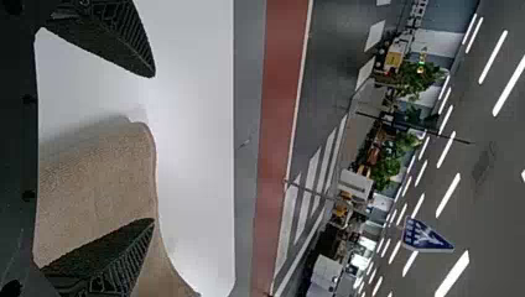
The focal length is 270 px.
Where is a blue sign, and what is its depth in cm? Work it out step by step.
Location: (424, 240)
Edge pixels: (404, 232), (449, 241)
Span in the image = sqrt((449 - 404)^2 + (241 - 232)^2) = 46 px
True span: about 48.8 cm
Depth = focal length * true span / span in the image = 270 * 48.8 / 46 = 286.4 cm
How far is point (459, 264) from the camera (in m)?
4.22
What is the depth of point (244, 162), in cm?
248.6
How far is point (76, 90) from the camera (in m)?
0.27
